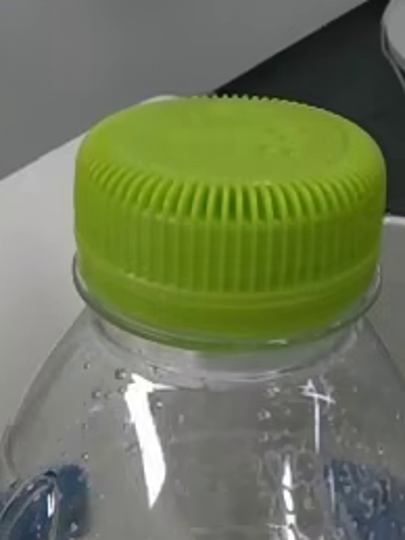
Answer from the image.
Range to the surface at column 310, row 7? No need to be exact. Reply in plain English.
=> Somewhere near 2.1 metres.
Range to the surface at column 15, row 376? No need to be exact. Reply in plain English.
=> Somewhere near 0.8 metres.
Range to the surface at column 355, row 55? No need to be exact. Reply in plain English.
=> Somewhere near 2.0 metres.
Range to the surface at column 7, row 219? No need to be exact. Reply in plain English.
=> Somewhere near 0.9 metres.
